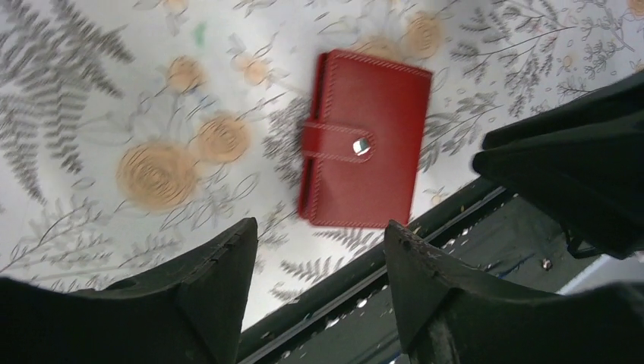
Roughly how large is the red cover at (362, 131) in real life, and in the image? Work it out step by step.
Real size ≈ 10.4 cm
Endpoints: (347, 226), (375, 58)
Apparent size = √((375 - 347)² + (226 - 58)²) = 170 px
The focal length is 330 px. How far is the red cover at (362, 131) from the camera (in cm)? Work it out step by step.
Depth = focal length · real size / apparent size = 330 · 10.4 / 170 = 20.2 cm
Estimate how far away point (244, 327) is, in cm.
21.4
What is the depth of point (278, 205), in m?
0.206
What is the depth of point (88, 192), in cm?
17.1
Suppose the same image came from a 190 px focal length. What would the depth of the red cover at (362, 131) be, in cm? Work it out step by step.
Depth = focal length · real size / apparent size = 190 · 10.4 / 170 = 11.6 cm
